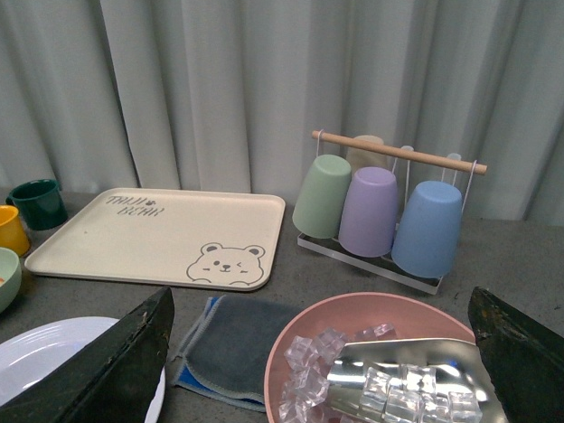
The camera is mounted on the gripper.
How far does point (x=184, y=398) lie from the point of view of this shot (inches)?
14.3 in
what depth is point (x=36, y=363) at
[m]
0.395 m
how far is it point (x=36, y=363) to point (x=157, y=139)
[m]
0.416 m
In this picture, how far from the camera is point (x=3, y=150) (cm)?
72.6 cm
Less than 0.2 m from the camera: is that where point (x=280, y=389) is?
No
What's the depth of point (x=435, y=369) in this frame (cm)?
29.0 cm
